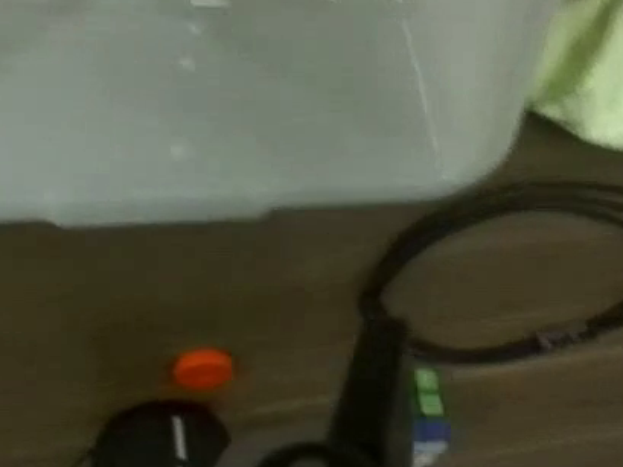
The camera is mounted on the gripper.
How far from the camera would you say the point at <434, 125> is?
17.1 inches
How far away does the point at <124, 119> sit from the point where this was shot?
16.8 inches
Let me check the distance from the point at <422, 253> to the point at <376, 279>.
1.3 inches
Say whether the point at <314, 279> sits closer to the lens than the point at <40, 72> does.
no
